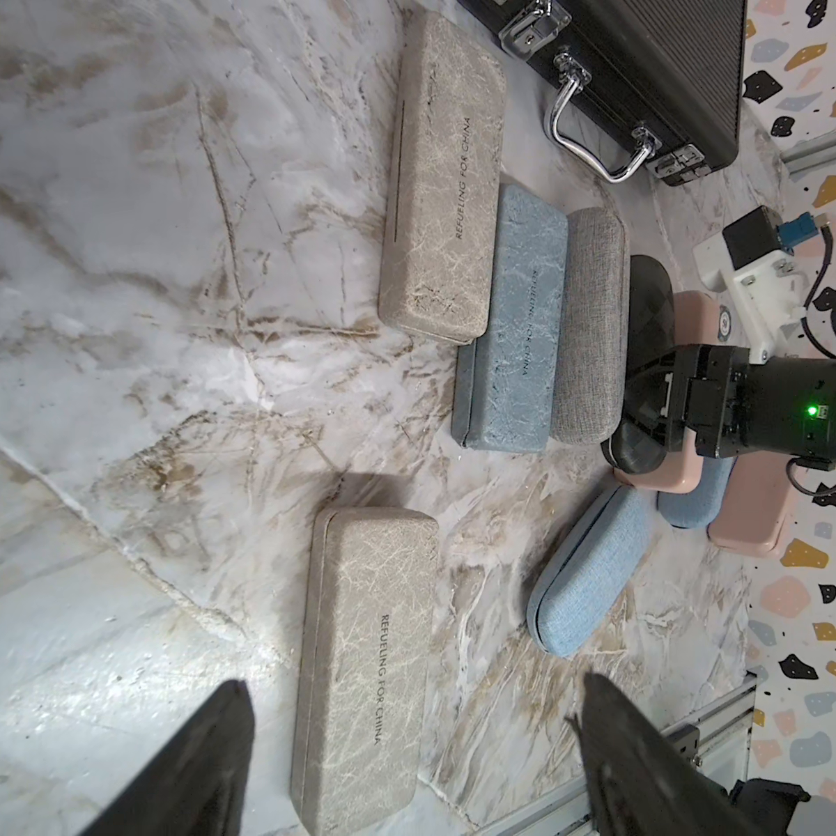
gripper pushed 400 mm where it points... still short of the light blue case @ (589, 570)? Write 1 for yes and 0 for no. 0
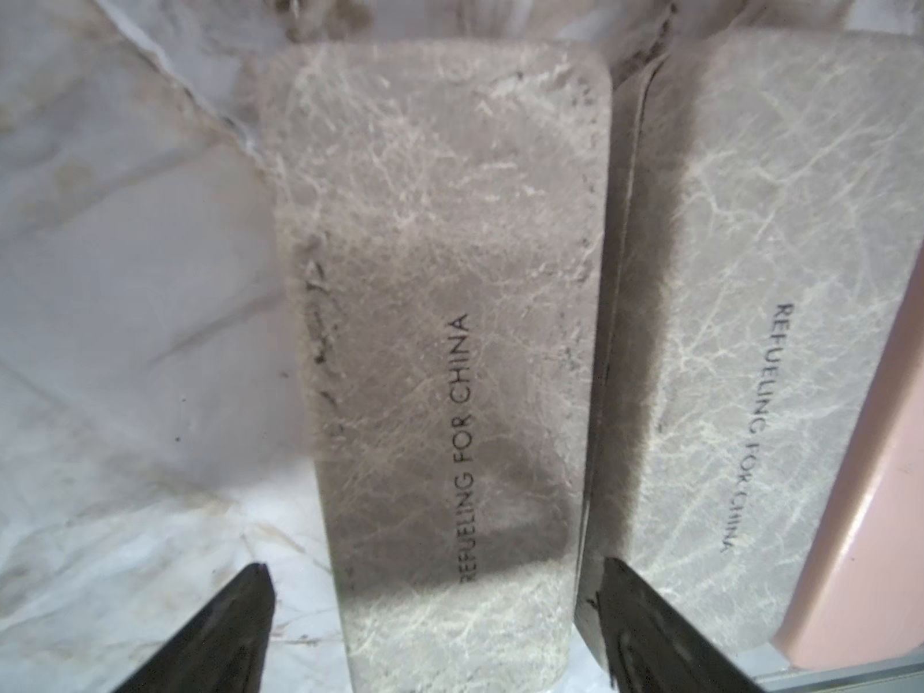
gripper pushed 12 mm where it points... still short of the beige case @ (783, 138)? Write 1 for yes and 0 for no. 1
